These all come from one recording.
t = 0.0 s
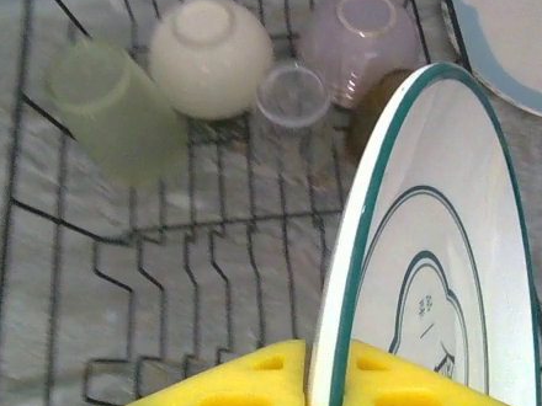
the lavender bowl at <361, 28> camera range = 39 cm
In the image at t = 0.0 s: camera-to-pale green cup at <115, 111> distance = 33 cm
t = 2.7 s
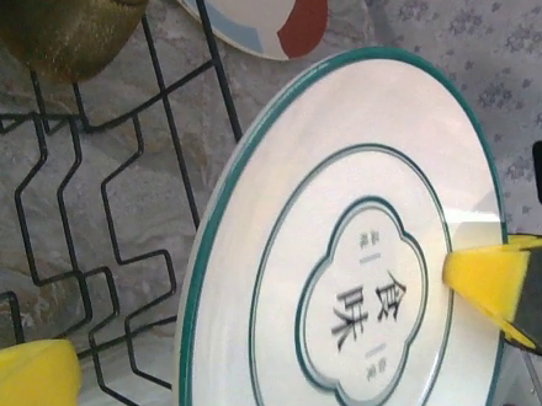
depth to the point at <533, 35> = 62 cm
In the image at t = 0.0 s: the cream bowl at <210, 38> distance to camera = 40 cm
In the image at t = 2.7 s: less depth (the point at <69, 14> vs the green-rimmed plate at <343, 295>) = The green-rimmed plate at <343, 295>
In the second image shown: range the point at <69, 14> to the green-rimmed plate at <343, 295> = 22 cm
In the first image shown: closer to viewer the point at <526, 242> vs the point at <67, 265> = The point at <526, 242>
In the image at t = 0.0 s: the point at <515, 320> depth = 21 cm
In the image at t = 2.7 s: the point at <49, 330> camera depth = 31 cm
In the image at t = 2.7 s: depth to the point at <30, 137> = 33 cm
